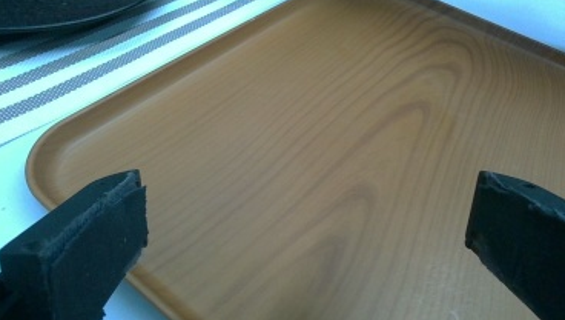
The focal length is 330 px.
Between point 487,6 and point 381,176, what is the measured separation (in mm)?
328

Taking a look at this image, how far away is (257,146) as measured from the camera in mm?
193

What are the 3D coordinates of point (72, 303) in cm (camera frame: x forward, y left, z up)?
(6.0, 3.8, -2.6)

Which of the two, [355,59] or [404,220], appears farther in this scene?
[355,59]

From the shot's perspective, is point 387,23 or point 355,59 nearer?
point 355,59

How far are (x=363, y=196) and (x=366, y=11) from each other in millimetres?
222

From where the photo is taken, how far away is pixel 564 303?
6.5 centimetres

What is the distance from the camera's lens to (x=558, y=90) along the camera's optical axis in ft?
0.95

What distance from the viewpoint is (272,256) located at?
0.500 ft

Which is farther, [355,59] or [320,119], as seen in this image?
[355,59]

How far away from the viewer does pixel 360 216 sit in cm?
17.4

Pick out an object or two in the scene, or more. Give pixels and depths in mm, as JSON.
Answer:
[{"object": "bare tray", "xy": [320, 151], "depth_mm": 199}]

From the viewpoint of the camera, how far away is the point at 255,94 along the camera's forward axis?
0.728ft

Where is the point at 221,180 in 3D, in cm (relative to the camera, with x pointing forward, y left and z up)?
(17.4, 3.2, -1.1)

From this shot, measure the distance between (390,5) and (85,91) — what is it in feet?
0.98

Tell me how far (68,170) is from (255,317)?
11.5cm

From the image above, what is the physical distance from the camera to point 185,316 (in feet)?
0.43

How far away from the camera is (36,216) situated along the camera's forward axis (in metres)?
0.15
